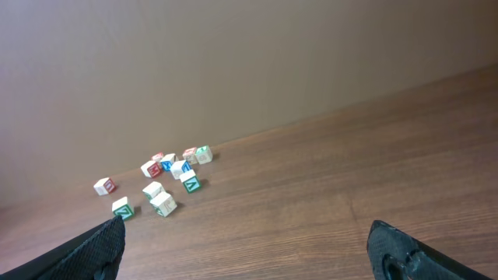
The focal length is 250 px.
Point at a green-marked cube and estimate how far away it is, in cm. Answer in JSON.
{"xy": [191, 182], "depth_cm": 50.2}
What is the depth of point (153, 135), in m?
0.681
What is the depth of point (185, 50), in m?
0.574
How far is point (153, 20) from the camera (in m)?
0.547
